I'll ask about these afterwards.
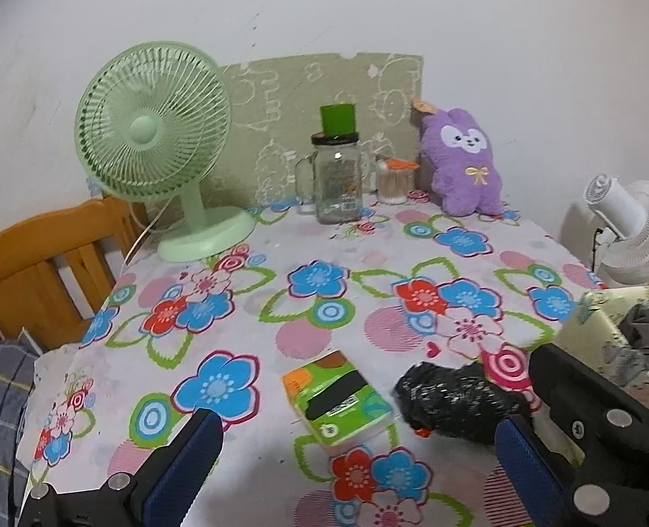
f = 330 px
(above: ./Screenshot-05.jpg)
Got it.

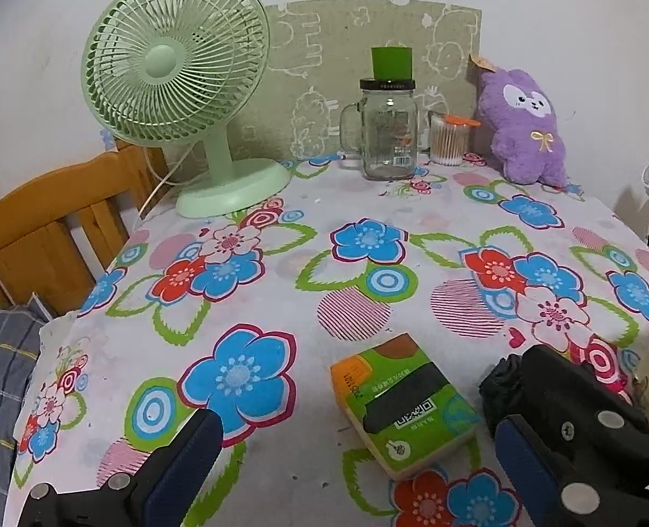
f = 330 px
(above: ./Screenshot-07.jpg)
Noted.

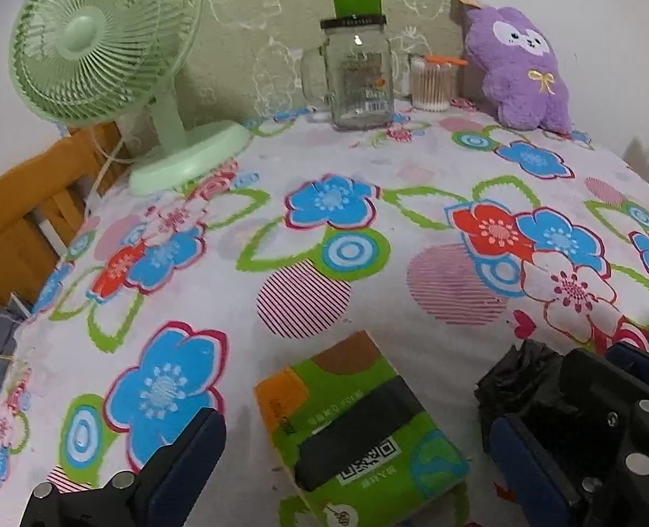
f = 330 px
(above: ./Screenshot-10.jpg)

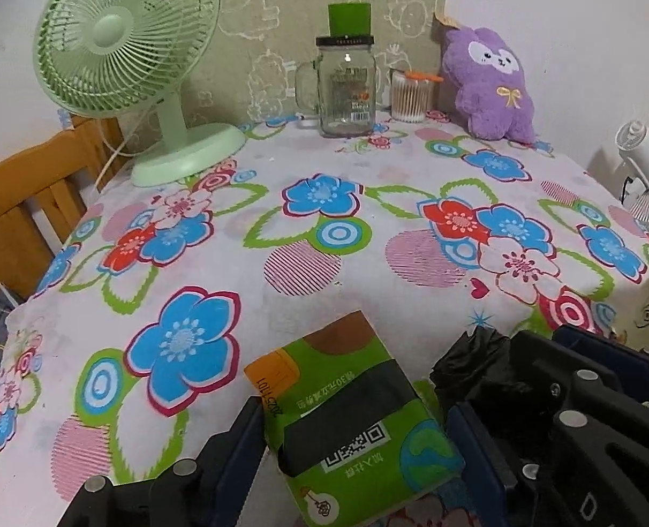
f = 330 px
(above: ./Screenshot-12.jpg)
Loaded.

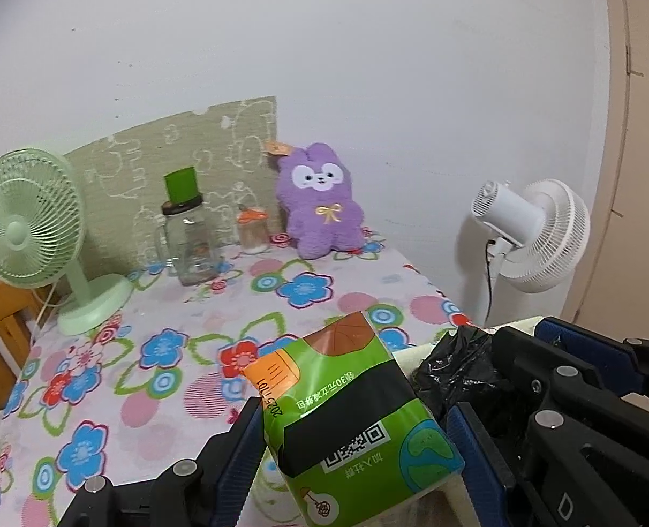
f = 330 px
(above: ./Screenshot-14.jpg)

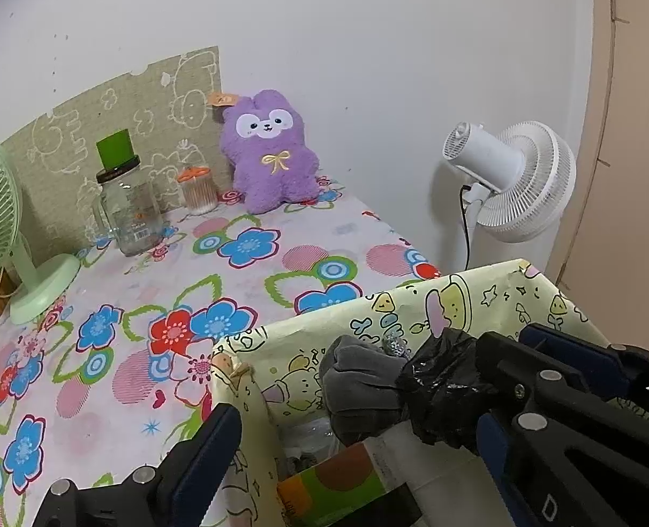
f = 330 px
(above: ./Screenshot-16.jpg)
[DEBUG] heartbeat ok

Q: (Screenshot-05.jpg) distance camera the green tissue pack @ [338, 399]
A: 0.22 metres
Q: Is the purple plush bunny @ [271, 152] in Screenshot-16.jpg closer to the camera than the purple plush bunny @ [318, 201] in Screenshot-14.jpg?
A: yep
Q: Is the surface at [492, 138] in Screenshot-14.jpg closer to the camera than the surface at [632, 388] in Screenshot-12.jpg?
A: nope
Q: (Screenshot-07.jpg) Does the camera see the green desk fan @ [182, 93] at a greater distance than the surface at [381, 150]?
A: nope
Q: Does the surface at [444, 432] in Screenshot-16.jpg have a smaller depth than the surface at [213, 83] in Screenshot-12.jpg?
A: yep
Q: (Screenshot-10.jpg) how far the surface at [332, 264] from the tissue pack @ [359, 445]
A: 0.12 metres
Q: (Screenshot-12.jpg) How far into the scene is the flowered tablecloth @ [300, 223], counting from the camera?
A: 0.27 metres
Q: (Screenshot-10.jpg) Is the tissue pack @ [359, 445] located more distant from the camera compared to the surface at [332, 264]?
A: nope
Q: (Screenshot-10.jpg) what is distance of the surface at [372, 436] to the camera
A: 0.10 metres
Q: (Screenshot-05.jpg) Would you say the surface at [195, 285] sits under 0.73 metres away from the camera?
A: yep
